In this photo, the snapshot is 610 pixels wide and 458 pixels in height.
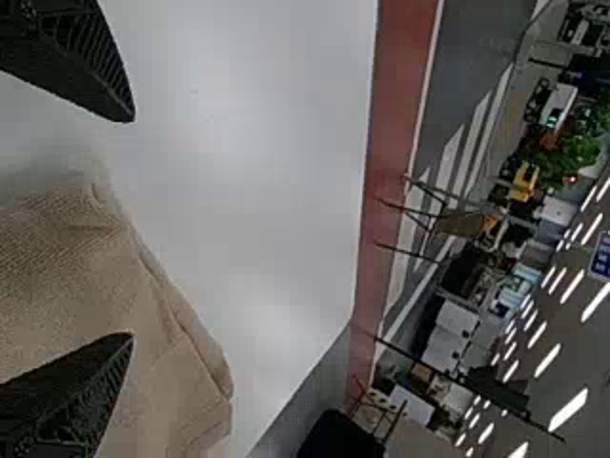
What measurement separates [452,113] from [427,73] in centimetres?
114.9

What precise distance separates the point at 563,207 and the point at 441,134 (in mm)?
5863

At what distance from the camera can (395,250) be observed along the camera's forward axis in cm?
423.5

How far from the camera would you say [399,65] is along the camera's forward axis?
2702mm

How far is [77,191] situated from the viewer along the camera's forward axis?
247 millimetres

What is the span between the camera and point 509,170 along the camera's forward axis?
8444 mm

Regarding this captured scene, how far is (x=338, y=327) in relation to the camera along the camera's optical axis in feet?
2.885

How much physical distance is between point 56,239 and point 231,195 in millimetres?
173

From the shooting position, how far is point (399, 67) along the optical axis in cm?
271.1

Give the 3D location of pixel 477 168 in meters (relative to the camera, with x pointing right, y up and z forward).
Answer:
(2.732, 0.954, 6.570)

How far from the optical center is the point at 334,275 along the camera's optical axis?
0.728m

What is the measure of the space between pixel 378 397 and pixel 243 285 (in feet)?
21.956

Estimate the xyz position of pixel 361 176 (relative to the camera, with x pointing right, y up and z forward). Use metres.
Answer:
(0.086, 0.081, 0.639)

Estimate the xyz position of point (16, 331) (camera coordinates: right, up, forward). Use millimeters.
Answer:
(-176, -62, 246)

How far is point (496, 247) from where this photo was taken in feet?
28.742

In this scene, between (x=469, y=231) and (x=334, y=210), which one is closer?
(x=334, y=210)

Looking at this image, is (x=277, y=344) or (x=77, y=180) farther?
(x=277, y=344)

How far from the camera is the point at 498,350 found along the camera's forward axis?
8.465m

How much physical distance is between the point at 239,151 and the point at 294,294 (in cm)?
29.6

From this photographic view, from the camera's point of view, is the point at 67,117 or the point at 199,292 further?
the point at 199,292

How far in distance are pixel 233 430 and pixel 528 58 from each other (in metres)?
6.984

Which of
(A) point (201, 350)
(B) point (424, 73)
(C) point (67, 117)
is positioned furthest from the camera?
(B) point (424, 73)

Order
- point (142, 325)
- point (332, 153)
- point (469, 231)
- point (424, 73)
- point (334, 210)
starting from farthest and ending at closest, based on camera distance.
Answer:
point (469, 231), point (424, 73), point (334, 210), point (332, 153), point (142, 325)
